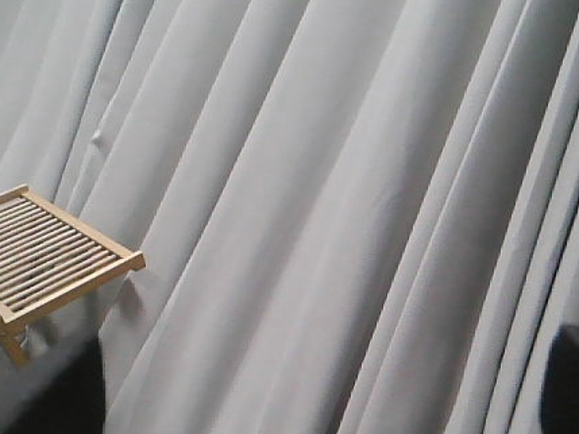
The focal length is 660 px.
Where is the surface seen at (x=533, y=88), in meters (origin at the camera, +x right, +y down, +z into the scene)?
(0.267, -0.141, 0.704)

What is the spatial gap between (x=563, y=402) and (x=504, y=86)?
2.118 ft

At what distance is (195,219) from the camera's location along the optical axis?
98.5 centimetres

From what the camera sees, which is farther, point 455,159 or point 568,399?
point 455,159

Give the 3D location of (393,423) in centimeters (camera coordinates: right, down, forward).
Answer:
(11.0, 21.9, 70.4)

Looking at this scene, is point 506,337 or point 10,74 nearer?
point 506,337

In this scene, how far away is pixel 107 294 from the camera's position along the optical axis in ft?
3.516

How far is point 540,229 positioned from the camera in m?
0.649

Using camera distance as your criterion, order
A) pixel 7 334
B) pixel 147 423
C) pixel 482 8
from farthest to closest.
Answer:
1. pixel 147 423
2. pixel 7 334
3. pixel 482 8

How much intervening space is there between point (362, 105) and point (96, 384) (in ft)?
2.615

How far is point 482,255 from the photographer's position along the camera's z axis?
71.4 cm

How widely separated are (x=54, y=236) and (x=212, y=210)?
0.279m

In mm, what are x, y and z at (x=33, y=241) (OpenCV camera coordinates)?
(-403, 38, 1081)

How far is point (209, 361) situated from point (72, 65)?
0.706 metres

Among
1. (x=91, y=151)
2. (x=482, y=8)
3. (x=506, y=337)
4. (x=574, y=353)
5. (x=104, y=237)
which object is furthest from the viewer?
(x=91, y=151)

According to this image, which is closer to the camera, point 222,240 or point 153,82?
point 222,240

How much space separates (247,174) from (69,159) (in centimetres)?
48.1

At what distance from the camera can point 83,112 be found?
1.253 metres

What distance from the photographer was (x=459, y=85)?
0.780m

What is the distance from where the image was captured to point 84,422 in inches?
4.07

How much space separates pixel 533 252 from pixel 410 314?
144mm

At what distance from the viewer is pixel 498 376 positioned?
63.7 centimetres

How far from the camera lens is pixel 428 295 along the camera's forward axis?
27.72 inches
